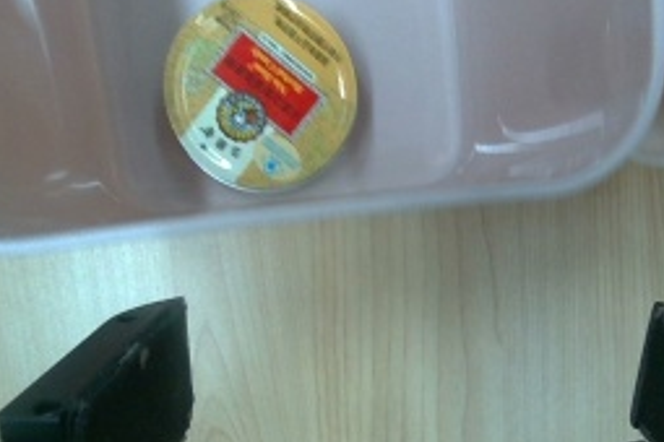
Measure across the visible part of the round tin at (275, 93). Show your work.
Real size ≈ 6.8 cm
Edge pixels: (165, 93), (355, 93)
Size in pixels = 355 - 165 = 190 px
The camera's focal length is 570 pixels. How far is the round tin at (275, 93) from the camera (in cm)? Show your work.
Depth = focal length * real size / size in pixels = 570 * 6.8 / 190 = 20.4 cm
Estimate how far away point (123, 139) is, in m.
0.226
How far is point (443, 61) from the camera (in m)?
0.231
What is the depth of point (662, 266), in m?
0.256
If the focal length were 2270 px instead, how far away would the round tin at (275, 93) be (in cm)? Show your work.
Depth = focal length * real size / size in pixels = 2270 * 6.8 / 190 = 81.2 cm
